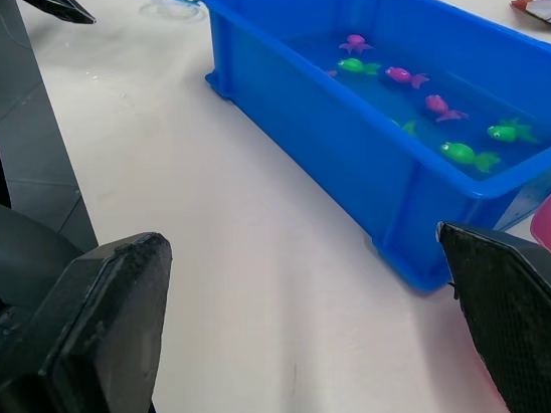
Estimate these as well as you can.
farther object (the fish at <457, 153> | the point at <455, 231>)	fish at <457, 153>
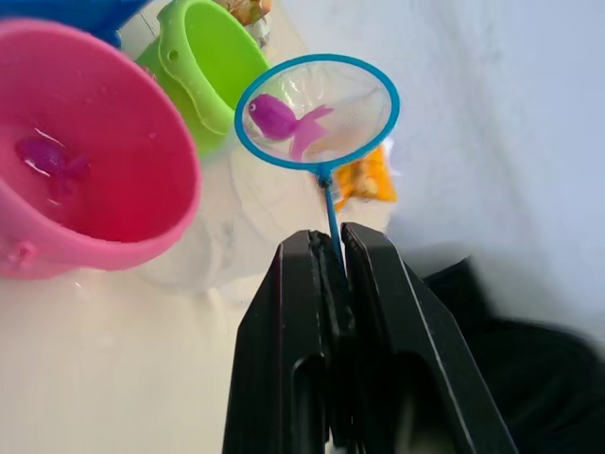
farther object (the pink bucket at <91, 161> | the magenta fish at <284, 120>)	pink bucket
